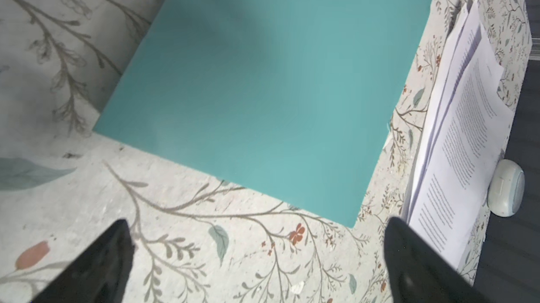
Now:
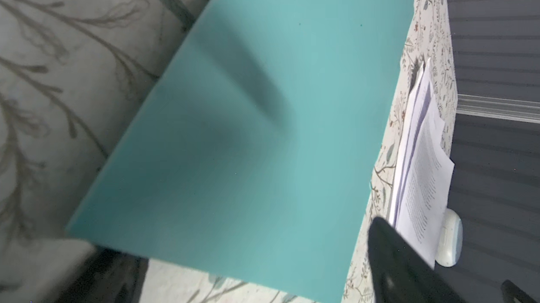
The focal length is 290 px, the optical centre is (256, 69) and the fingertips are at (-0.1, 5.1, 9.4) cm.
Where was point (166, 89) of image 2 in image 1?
[158, 29]
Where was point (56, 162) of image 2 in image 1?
[93, 83]
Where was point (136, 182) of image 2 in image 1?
[145, 98]
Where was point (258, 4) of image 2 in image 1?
out of view
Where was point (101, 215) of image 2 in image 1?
[124, 118]
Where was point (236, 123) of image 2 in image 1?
[227, 54]
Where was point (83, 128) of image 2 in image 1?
[108, 62]
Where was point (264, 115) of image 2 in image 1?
[254, 50]
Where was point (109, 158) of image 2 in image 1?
[121, 78]
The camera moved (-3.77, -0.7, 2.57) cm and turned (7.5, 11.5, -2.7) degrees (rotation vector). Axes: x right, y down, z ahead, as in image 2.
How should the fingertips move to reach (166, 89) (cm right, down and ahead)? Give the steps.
Match in image 1: (158, 29)
Lens distortion: small
Corrected for the turn = (158, 29) rotated by (-7.5, -11.5, 2.7) degrees = (90, 59)
Disparity in x = 90 − 166 = -76 px
Pixels from centre = 90 − 256 = -166 px
Depth = (focal length × move right − pixels from centre × move ahead) ÷ disparity = (290 × (-3.77) − (-166) × 2.57) ÷ (-76) = (-1093.3 − (-426.62)) ÷ (-76) = -666.68 ÷ (-76) = 8.8 cm
Right of the camera = (x − centre x) × depth ÷ focal length = (166 − 256) × 8.8 ÷ 290 = -2.7 cm
Down from the camera = (y − centre y) × depth ÷ focal length = (89 − 69) × 8.8 ÷ 290 = 0.6 cm
Offset = (right, down, depth) − fingertips = (-2.7, 0.6, 8.8) − (-0.1, 5.1, 9.4) = (-2.6, -4.5, -0.6) cm
Is that point where the fingertips would close? no
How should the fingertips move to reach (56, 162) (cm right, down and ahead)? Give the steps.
Match in image 1: (93, 83)
Lens distortion: small
Corrected for the turn = (93, 83) rotated by (-7.5, -11.5, 2.7) degrees = (0, 116)
Disparity in x = 0 − 56 = -56 px
Pixels from centre = 0 − 256 = -256 px
Depth = (focal length × move right − pixels from centre × move ahead) ÷ disparity = (290 × (-3.77) − (-256) × 2.57) ÷ (-56) = (-1093.3 − (-657.92)) ÷ (-56) = -435.38 ÷ (-56) = 7.8 cm
Right of the camera ≈ -5.4 cm
Down from the camera ≈ 2.3 cm
Offset = (right, down, depth) − fingertips = (-5.4, 2.3, 7.8) − (-0.1, 5.1, 9.4) = (-5.3, -2.8, -1.6) cm
Is that point where the fingertips would close? no
